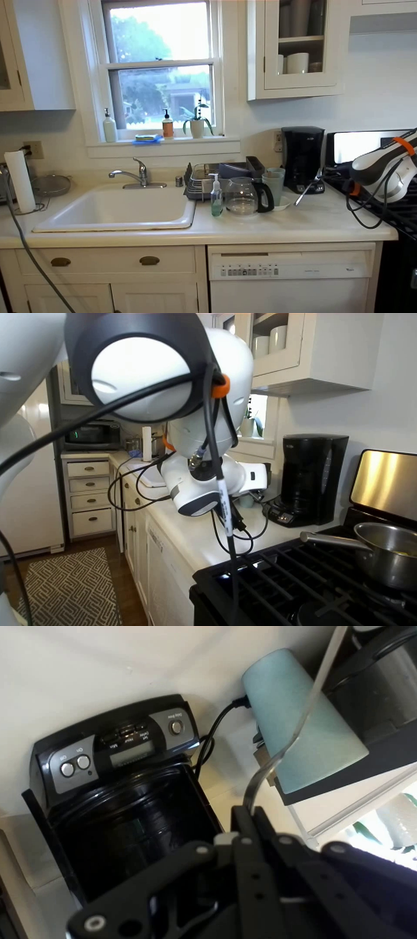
How far apart, point to point, are the fork located at [306, 712] and the surface at [114, 782]? Report lengths in mm. Tell me briefly. -> Somewhere around 185 millimetres.
Along the viewing direction, how far away is the fork located at [306, 712]? Report lengths in mm. Answer in a sentence. -> The camera is 299 millimetres from the fork located at [306, 712].
What's the distance between the surface at [164, 725] and the surface at [396, 767]? Report lengths in mm. Tell me briefly. -> Best guess: 240 millimetres.
Depth estimate for the surface at [44, 746], please. Report lengths in mm. Answer in a sentence. -> It's about 230 millimetres away.
In this picture, how far from the camera is the surface at [146, 746]? Report lengths in mm. Answer in a sentence. -> The camera is 262 millimetres from the surface at [146, 746].
